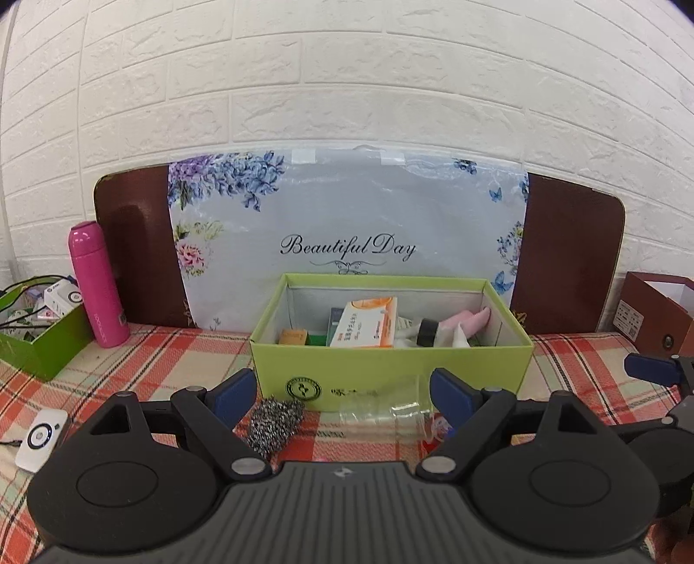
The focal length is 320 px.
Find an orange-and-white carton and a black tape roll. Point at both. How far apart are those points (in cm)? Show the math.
Orange-and-white carton: pixel (367, 323), depth ~ 35.1 cm
Black tape roll: pixel (430, 332), depth ~ 33.9 cm
Gap in the image plane ~ 6.9 cm
Depth gap = 35.1 - 33.9 = 1.2 cm
Total distance = sqrt(gap in the image plane**2 + depth gap**2) = sqrt(6.9**2 + 1.2**2) = 7.0 cm
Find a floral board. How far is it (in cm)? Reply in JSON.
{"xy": [347, 217], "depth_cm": 39.1}
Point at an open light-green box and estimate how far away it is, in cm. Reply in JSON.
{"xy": [391, 369], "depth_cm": 29.0}
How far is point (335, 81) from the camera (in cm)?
33.8
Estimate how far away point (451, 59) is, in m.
0.315
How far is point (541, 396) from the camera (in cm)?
32.8
